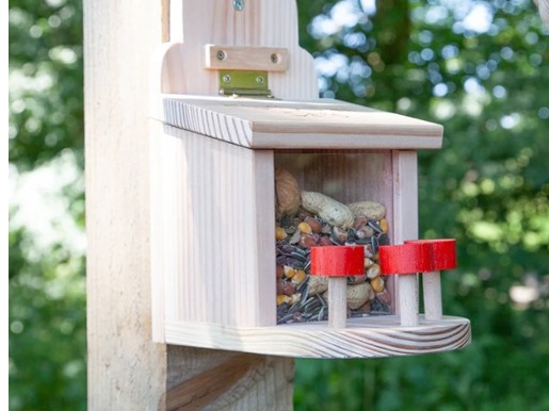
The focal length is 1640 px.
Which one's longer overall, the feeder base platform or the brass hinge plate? Larger one: the feeder base platform.
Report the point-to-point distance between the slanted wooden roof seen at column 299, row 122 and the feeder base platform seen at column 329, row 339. Roughly 6.3 inches in a straight line.
